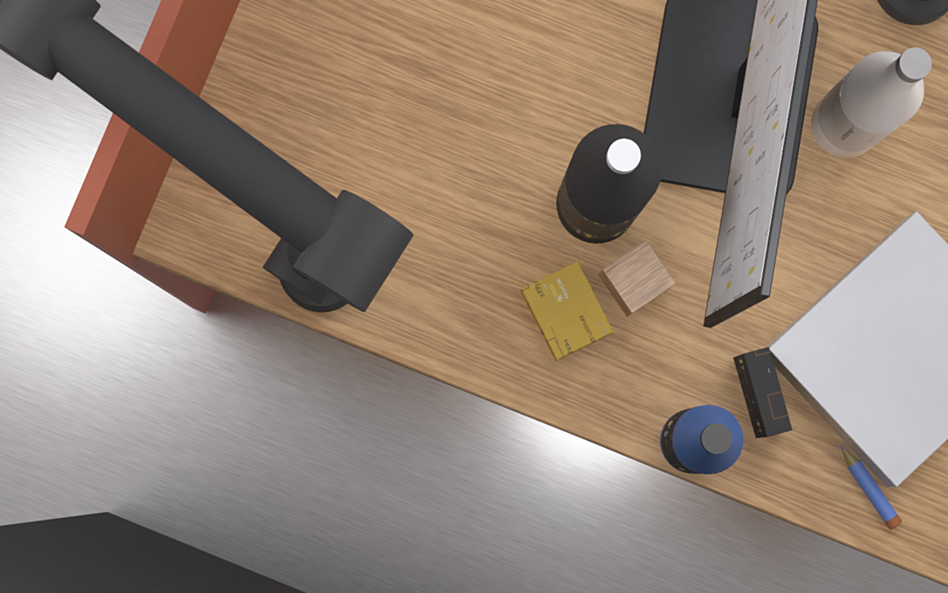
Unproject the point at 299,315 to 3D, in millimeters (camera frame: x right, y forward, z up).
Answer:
(-189, 1975, -20)

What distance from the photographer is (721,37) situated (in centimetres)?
200.1

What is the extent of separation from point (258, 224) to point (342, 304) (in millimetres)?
133

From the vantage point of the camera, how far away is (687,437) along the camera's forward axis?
1826mm

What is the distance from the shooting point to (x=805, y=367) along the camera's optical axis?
6.334ft

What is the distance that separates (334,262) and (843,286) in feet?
2.303

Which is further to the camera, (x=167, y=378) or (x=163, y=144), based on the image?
(x=167, y=378)

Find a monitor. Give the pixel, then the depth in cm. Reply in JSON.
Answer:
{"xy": [708, 122], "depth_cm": 199.2}

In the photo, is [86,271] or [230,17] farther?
[86,271]

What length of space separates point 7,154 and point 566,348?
1064 millimetres

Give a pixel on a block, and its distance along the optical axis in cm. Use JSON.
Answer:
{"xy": [636, 279], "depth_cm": 192.8}

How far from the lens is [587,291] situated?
76.96 inches

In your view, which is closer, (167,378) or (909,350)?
(909,350)

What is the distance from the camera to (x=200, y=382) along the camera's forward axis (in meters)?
2.606

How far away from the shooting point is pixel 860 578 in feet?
8.513

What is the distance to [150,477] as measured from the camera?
2.593 metres

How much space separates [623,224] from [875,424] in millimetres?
348

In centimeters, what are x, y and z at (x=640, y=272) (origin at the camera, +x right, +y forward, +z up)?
(17.6, 192.9, 2.5)

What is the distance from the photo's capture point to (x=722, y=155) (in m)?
1.989
